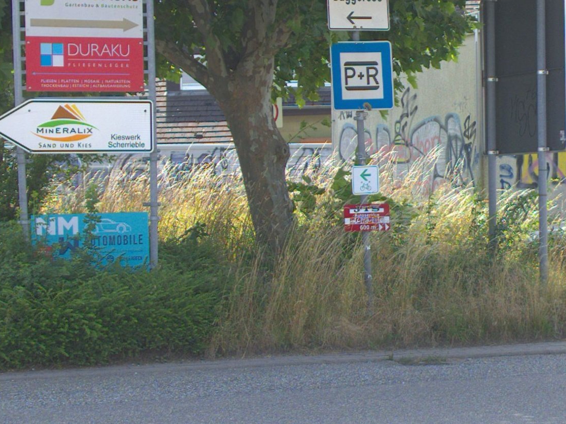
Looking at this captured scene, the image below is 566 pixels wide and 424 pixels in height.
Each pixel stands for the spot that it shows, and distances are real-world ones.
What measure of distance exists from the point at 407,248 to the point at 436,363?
2.61 meters

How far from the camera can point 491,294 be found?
50.0 ft

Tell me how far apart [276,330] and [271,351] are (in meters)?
0.23

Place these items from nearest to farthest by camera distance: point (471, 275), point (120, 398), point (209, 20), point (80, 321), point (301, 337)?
point (120, 398) < point (80, 321) < point (301, 337) < point (471, 275) < point (209, 20)

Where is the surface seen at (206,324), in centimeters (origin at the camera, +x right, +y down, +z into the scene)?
(-60, 88, 1378)

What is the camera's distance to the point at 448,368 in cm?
1343

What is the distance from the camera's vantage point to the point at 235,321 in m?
14.0

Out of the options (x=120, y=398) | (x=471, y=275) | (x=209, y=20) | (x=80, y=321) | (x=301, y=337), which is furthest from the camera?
(x=209, y=20)

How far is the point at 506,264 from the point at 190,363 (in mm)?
3574

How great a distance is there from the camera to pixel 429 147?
2549 centimetres

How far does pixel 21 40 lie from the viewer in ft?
54.2

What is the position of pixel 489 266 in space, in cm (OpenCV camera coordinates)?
(185, 48, 1564)

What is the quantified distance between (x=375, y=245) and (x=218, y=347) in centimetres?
181

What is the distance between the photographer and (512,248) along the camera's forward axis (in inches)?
627

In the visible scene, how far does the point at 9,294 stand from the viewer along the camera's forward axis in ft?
45.1

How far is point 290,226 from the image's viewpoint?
17013 mm

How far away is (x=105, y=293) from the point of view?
13.5m

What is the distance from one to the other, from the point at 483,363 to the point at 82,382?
3259 millimetres

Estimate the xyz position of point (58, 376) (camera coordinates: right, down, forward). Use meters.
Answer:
(-1.64, 1.20, 12.83)

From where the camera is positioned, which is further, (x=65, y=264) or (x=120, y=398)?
(x=65, y=264)

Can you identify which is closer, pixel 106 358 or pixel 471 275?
pixel 106 358

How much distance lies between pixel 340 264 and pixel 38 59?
480 centimetres
